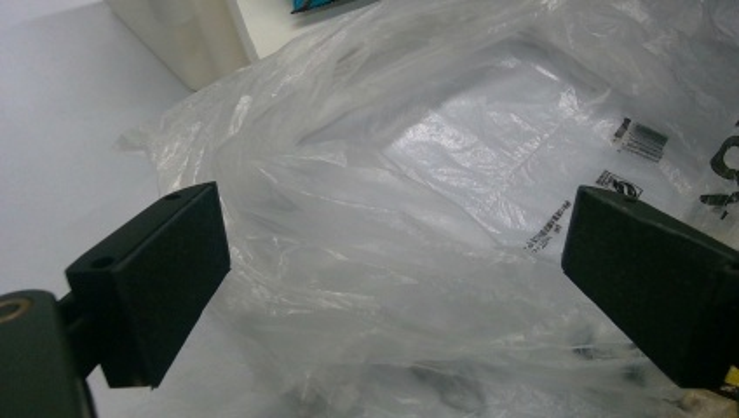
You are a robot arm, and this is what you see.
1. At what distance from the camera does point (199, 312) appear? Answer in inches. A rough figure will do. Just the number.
3
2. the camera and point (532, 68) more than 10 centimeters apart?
yep
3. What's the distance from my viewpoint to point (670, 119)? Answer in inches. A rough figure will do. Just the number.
9
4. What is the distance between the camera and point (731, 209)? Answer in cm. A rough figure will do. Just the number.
18
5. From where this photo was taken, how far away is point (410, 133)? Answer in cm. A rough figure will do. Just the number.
22
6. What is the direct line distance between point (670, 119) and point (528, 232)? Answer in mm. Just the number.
137
